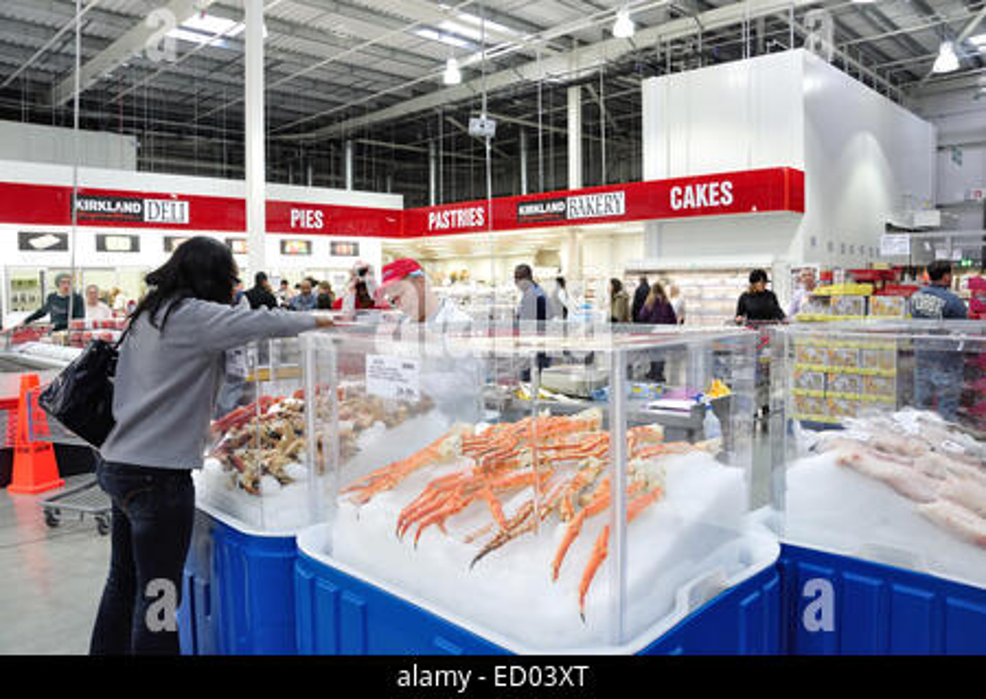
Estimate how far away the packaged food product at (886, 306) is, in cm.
744.1
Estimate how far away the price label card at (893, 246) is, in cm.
975.8
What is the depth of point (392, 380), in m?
1.87
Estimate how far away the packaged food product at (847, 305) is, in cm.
789.8
